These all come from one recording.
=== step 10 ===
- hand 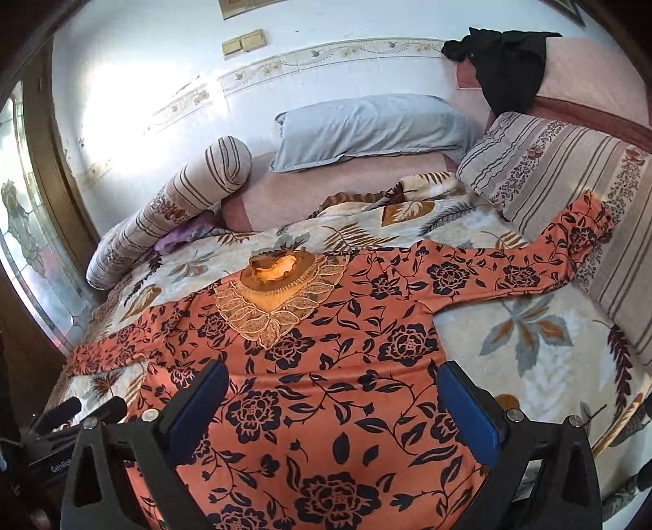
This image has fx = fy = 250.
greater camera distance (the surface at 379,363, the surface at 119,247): the surface at 119,247
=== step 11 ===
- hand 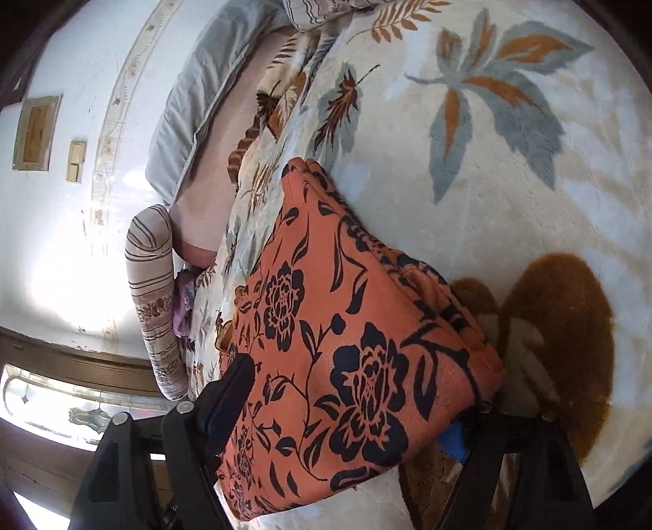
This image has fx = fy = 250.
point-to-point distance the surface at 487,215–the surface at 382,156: 99 mm
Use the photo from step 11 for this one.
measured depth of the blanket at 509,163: 84 mm
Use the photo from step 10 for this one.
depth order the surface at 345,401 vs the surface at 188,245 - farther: the surface at 188,245
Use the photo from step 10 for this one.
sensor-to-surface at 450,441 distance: 198 mm
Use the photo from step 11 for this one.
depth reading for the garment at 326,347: 146 mm
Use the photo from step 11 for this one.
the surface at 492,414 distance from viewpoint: 67 mm
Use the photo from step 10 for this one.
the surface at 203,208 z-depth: 632 mm
